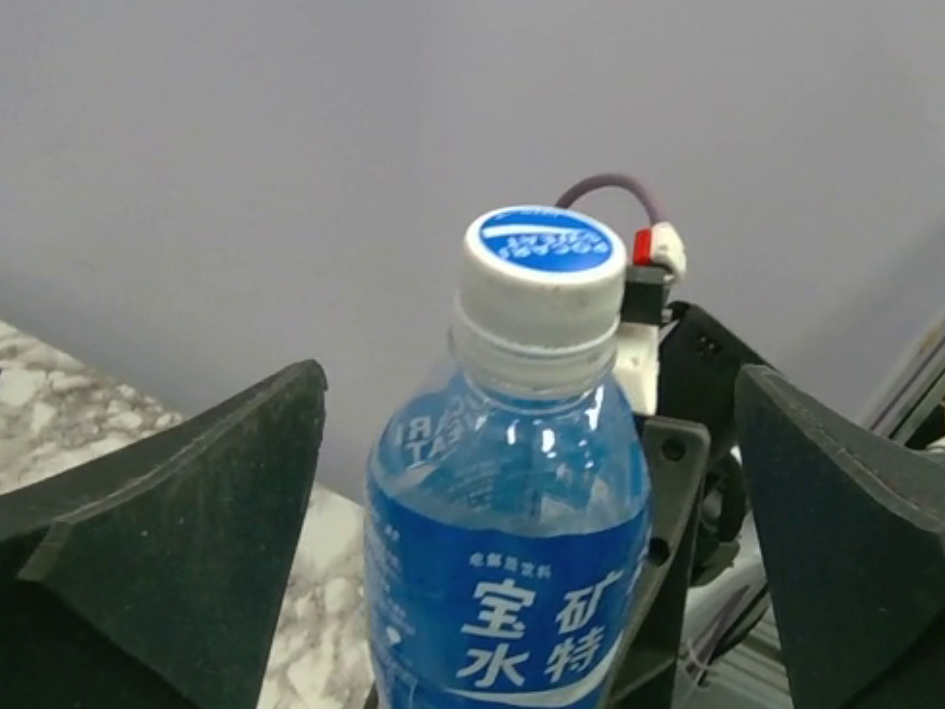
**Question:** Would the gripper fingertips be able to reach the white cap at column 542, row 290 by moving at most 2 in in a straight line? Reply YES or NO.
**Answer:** YES.

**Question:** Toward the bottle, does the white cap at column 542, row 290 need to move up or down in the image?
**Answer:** Down.

